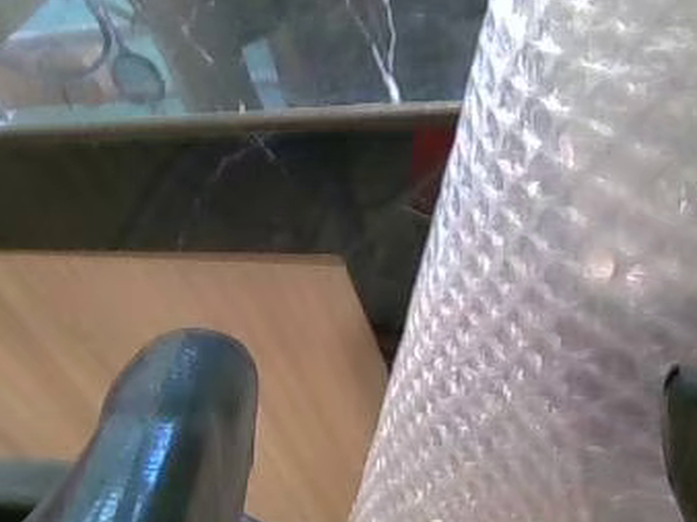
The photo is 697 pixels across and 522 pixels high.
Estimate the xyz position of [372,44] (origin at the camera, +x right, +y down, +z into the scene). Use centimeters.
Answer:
(1.2, -10.4, 40.0)

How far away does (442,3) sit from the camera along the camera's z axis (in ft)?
1.336

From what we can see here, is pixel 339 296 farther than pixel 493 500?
Yes

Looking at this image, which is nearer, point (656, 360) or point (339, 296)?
point (656, 360)

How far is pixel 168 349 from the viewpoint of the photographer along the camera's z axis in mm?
89

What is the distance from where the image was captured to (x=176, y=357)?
0.284 feet

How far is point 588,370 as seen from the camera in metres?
0.148

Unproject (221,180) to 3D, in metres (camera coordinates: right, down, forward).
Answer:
(-0.064, -0.041, 0.429)

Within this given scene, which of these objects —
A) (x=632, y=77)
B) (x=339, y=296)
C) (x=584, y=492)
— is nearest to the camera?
(x=632, y=77)

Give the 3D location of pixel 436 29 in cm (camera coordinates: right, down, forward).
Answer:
(4.1, -10.8, 38.9)

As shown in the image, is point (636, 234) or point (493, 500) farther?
point (493, 500)

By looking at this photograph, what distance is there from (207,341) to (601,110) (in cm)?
7.0

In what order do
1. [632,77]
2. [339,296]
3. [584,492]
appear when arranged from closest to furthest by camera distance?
1. [632,77]
2. [584,492]
3. [339,296]

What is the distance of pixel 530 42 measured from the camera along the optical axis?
13.7cm

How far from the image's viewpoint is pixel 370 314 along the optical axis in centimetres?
46.2

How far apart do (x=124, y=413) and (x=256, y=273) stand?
389mm

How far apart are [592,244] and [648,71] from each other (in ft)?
0.104

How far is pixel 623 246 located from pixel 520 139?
0.028 metres

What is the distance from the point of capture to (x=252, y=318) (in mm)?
497

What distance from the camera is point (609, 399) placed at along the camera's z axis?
0.482 feet

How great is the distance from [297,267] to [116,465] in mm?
378

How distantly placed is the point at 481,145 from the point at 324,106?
0.730 feet

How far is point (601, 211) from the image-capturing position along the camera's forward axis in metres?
0.132
